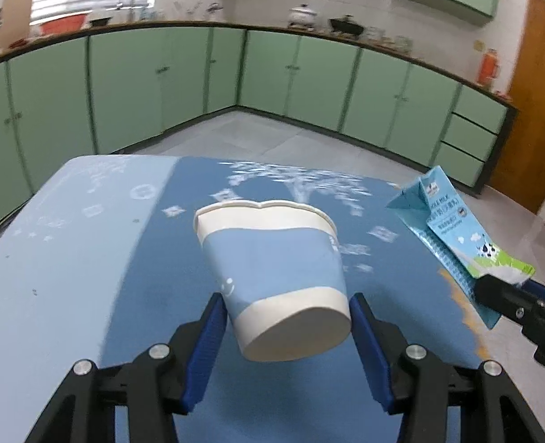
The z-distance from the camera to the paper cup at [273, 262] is 116 mm.
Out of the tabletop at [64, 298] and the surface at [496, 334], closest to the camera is the tabletop at [64, 298].
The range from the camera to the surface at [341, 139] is 1987 mm.
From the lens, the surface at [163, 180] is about 333 mm away.
